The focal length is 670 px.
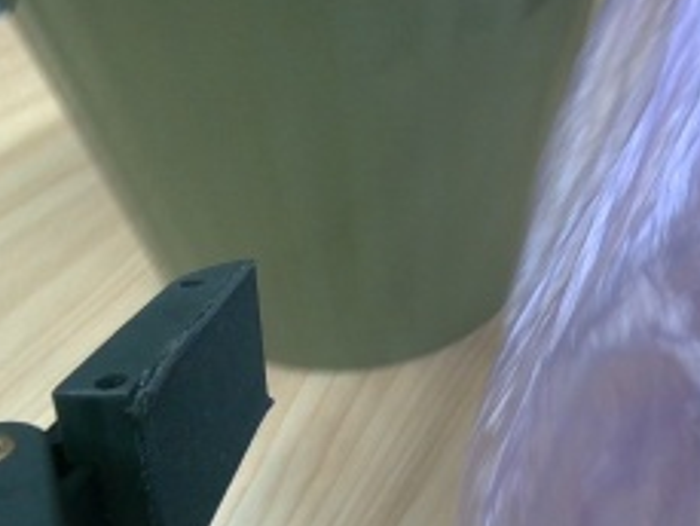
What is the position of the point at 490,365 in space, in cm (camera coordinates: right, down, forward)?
(5.3, 3.8, 24.2)

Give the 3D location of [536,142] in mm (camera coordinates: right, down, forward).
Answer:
(57, -37, 198)

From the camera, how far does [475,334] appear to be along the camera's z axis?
9.94 inches

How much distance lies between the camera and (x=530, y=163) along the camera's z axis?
20.2 centimetres

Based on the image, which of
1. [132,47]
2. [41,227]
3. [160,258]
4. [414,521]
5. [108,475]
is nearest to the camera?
[108,475]

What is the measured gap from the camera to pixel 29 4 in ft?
0.554

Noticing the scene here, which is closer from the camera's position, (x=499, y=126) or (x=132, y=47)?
(x=132, y=47)

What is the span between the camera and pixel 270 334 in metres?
0.236

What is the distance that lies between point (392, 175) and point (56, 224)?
20.3 centimetres

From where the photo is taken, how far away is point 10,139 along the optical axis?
38.0cm

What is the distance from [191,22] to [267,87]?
20 millimetres

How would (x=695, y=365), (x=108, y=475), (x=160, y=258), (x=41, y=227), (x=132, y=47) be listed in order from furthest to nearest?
(x=41, y=227) → (x=160, y=258) → (x=132, y=47) → (x=695, y=365) → (x=108, y=475)

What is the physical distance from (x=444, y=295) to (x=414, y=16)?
0.103 m

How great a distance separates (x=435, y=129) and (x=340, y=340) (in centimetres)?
8.9

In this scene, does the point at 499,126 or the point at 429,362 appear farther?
the point at 429,362

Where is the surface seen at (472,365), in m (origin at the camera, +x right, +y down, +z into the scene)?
(0.046, 0.038, 0.242)

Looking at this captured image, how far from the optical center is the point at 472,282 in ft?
0.751

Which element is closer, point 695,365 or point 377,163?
point 695,365

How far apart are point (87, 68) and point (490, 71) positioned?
0.324 feet

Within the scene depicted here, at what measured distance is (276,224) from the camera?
19.2 centimetres

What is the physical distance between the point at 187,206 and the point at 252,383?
0.113 meters

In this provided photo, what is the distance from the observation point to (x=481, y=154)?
0.186 meters

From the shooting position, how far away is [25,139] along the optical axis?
37.9 cm
